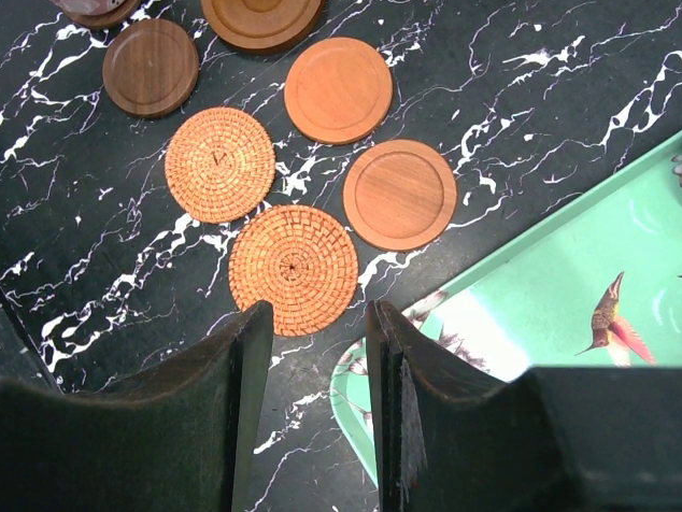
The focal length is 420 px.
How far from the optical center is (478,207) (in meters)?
0.332

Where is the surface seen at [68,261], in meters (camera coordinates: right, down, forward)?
(-0.244, 0.005, 0.375)

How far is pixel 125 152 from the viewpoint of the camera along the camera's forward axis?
376 mm

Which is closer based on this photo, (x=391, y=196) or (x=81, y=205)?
(x=391, y=196)

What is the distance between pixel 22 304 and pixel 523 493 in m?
0.458

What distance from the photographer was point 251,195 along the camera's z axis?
0.351 meters

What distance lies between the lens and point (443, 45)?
0.346 meters

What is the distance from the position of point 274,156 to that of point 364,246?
10.7 centimetres

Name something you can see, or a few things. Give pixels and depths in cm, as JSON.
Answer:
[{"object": "tray", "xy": [535, 288], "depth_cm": 31.7}, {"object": "marble table", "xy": [513, 72], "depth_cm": 33.7}]

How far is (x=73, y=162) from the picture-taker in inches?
15.05

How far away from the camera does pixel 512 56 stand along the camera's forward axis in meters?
0.338

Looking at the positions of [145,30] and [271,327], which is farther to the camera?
[145,30]

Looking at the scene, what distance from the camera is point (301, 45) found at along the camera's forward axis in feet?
1.187

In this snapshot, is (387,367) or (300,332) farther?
(300,332)

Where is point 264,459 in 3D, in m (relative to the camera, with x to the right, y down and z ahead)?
(-0.062, 0.165, 0.338)

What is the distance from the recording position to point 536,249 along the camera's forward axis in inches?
12.59

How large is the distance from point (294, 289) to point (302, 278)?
0.039 feet

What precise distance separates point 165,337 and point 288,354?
0.357ft
